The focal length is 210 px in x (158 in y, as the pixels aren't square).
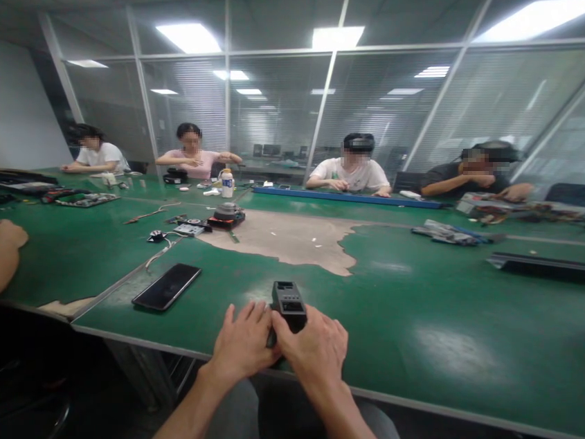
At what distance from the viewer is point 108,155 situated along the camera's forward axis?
200.9 cm

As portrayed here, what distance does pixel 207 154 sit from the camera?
1906 mm

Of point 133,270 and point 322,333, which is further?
point 133,270

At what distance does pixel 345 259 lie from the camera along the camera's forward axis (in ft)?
2.290

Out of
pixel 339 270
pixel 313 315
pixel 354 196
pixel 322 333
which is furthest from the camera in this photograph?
pixel 354 196

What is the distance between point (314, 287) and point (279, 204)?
1.063 meters

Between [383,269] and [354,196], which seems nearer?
[383,269]

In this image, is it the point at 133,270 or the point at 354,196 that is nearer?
the point at 133,270

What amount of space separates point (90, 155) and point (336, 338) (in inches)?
130.98

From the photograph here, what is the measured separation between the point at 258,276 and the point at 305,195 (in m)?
1.102

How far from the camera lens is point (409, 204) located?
1595mm

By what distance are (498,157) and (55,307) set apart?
2.668m

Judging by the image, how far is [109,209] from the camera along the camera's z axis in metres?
0.903

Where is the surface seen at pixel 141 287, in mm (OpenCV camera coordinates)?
(-331, 198, 407)

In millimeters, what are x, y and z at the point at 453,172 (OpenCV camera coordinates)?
(1281, -493, 2107)

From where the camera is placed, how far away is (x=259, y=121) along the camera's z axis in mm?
7499

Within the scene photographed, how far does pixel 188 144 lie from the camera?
1.787 metres

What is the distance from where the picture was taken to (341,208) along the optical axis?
1.749 metres

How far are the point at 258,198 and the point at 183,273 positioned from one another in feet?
3.310

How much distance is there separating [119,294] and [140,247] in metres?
0.240

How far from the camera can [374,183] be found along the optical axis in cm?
198.5

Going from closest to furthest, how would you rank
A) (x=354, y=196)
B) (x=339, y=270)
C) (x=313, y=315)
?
(x=313, y=315), (x=339, y=270), (x=354, y=196)

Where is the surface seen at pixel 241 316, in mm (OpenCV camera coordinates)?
(-92, 235, 369)
